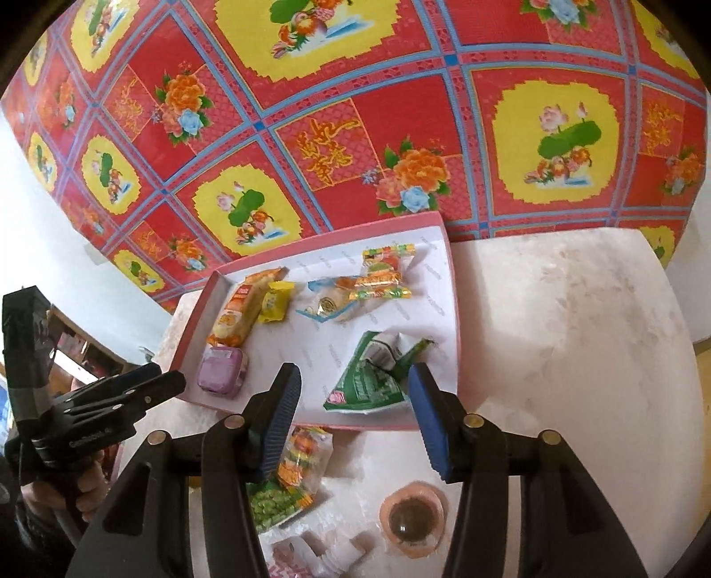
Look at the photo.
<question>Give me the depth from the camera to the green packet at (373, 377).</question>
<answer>Looks like 5.9 inches.</answer>
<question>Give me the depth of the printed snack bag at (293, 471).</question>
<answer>Looks like 5.5 inches.</answer>
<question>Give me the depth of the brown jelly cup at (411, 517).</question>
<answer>Looks like 4.4 inches.</answer>
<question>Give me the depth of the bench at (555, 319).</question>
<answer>Looks like 6.1 inches.</answer>
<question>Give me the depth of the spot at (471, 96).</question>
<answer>Looks like 5.2 inches.</answer>
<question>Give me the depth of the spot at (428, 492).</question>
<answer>Looks like 5.0 inches.</answer>
